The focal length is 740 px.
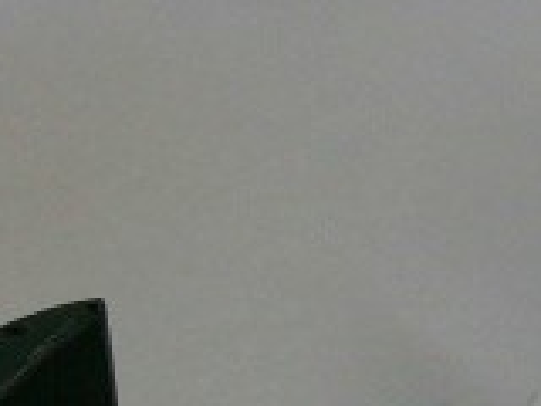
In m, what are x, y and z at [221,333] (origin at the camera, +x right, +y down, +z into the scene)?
(-0.011, 0.031, 0.174)

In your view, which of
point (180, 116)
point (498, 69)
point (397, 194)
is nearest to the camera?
point (397, 194)

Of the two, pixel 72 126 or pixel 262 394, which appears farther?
pixel 72 126

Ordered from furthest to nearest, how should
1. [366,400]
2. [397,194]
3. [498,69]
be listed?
[498,69] → [397,194] → [366,400]

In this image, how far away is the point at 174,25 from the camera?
0.283m

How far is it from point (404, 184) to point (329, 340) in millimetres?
48

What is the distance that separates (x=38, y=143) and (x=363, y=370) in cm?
14.9

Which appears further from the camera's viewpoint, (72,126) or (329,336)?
(72,126)

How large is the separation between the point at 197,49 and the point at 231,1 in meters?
0.028

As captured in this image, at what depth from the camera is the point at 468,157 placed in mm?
186

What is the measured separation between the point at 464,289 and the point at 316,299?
3.5 centimetres

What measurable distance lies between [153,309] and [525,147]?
4.00 inches

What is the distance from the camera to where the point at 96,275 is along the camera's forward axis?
0.666 feet

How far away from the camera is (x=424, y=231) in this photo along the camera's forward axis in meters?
0.174

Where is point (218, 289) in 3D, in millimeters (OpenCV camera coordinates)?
(-12, 21, 185)

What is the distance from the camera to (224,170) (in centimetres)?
21.5

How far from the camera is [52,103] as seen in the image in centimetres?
27.3

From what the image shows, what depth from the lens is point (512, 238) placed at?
163 mm

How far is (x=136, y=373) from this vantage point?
0.175 metres

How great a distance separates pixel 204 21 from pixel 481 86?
11.4cm

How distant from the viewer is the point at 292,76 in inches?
9.32

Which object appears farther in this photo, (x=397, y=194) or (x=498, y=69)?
(x=498, y=69)

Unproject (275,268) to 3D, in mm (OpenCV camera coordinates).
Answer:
(2, 16, 182)
